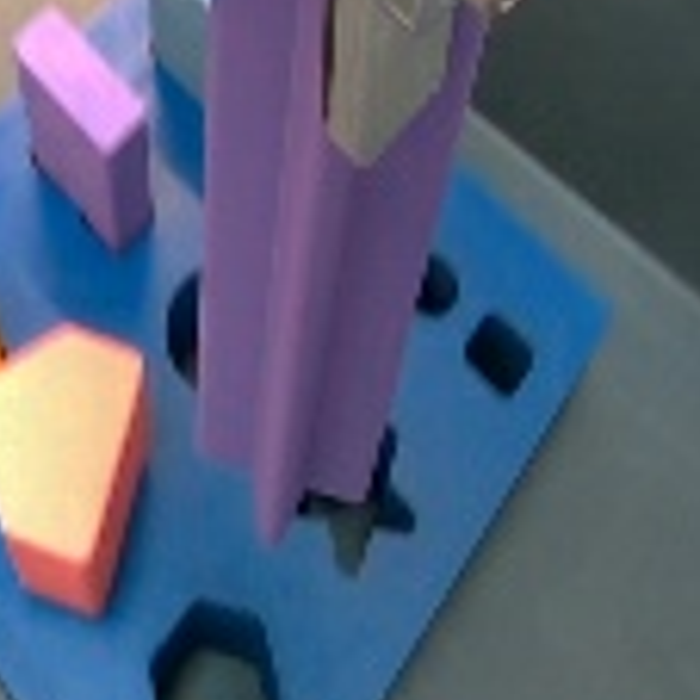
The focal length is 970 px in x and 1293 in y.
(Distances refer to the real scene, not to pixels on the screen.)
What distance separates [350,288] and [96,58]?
0.188 metres

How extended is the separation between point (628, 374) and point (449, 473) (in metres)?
0.121

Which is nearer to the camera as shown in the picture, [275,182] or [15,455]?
[275,182]

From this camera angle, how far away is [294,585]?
33.5 centimetres

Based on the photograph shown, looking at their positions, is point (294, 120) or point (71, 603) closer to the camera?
point (294, 120)

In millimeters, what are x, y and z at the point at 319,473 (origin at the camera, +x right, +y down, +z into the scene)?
(-8, 21, 228)

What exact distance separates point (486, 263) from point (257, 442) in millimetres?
190

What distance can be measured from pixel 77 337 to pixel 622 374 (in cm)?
24.7

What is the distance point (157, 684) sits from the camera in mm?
343

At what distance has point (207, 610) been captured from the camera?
0.338 m

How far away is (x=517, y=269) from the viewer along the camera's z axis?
1.283ft

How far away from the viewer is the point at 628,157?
0.445 m

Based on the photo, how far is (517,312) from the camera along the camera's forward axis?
38.4cm

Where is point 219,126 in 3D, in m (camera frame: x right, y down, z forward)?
(-0.023, -0.029, 0.167)

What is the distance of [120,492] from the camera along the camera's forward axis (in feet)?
0.998

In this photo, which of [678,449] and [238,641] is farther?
[678,449]

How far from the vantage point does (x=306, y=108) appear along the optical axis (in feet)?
0.508

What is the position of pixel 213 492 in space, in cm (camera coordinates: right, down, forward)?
(-4.8, 3.7, 34.2)

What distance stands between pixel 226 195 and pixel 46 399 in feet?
0.454

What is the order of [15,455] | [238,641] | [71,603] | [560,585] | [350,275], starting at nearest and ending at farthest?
[350,275] → [15,455] → [71,603] → [238,641] → [560,585]

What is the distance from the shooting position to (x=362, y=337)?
0.198m

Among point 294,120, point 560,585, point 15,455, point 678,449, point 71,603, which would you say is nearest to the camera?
point 294,120
